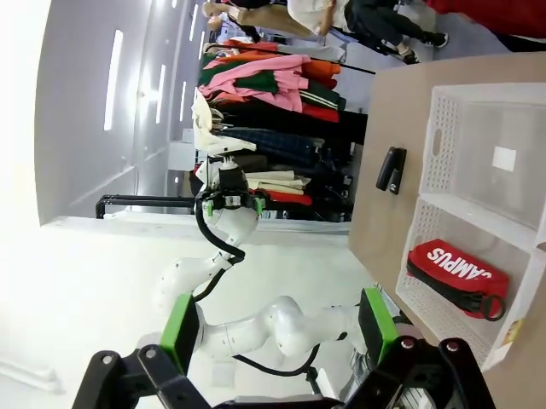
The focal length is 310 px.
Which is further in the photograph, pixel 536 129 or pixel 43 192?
pixel 43 192

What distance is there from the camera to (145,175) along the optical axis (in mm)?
4457

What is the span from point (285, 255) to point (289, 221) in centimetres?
46.9

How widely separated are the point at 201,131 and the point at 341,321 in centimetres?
147.1

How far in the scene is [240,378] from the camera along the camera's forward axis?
2.033m

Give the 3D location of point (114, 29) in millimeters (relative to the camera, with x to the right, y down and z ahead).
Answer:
(-1666, -1869, 2537)

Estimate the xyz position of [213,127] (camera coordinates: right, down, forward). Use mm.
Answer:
(-386, -515, 1896)

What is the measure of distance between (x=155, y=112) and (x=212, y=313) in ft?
12.432

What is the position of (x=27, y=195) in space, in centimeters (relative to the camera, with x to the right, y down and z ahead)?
(-162.9, -8.4, 157.7)

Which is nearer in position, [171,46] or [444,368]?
[444,368]

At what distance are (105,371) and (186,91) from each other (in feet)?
22.343

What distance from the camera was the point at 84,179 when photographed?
7.874 ft

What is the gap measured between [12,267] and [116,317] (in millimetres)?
900

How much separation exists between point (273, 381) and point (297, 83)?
2.073m

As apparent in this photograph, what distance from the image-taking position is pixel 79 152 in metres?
2.266

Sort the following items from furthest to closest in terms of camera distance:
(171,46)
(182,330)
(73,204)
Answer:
(171,46), (73,204), (182,330)

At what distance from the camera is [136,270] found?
1764 millimetres

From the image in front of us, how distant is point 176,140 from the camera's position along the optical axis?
617.5cm

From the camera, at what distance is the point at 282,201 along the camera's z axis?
6.762ft

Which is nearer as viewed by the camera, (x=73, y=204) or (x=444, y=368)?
(x=444, y=368)

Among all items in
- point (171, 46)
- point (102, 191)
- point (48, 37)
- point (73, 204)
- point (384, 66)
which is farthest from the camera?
point (171, 46)

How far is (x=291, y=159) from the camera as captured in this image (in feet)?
6.588

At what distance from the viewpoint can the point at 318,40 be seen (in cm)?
427.7
